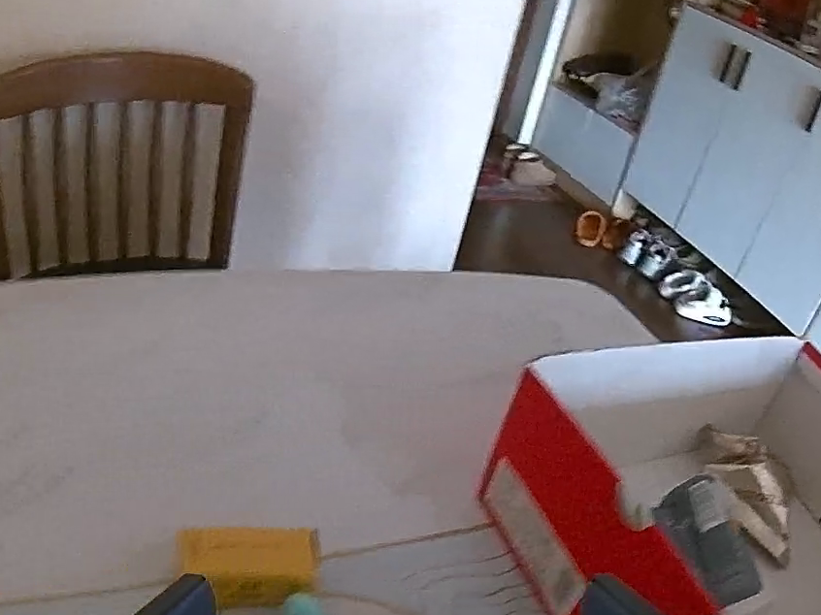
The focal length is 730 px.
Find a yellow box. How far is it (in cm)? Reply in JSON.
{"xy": [248, 553], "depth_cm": 36.3}
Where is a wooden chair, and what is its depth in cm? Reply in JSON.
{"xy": [108, 163], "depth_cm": 107.7}
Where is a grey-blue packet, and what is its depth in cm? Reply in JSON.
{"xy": [714, 543], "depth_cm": 39.3}
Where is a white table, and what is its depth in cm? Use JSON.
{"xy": [20, 405], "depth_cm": 44.3}
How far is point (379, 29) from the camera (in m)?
1.166
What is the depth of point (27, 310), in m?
0.515
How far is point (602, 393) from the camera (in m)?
0.451
